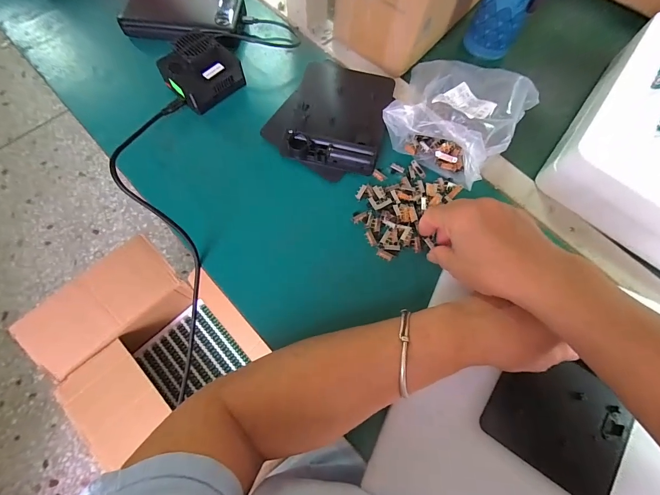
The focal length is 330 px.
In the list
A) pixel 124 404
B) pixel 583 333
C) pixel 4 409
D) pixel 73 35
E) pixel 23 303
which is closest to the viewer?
pixel 583 333

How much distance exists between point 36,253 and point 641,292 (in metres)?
1.587

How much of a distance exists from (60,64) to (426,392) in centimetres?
58.5

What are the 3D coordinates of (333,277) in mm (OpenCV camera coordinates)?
(4, 33, 361)

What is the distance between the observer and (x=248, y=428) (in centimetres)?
23.7

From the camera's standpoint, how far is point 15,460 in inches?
35.31

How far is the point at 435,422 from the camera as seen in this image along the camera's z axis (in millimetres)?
277

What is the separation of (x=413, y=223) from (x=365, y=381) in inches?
6.89

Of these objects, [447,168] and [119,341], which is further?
[119,341]

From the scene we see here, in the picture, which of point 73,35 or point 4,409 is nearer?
point 73,35

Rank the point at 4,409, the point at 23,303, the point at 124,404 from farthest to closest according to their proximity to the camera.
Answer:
the point at 23,303
the point at 4,409
the point at 124,404

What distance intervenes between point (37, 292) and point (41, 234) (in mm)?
227

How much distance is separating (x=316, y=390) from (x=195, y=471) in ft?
0.296

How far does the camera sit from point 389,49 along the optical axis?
39.7 centimetres

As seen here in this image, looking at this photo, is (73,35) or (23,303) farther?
(23,303)

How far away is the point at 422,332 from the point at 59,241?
139.3 centimetres

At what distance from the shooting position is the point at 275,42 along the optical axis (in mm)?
451

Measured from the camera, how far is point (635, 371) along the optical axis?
0.195 m

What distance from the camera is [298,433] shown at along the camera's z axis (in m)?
0.246

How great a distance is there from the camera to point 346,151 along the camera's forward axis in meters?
0.365

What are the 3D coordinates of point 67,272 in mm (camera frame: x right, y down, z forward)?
(-899, 84, 1117)

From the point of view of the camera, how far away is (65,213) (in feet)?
3.980

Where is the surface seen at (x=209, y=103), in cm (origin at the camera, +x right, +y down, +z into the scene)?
(-14.9, -17.8, 40.3)
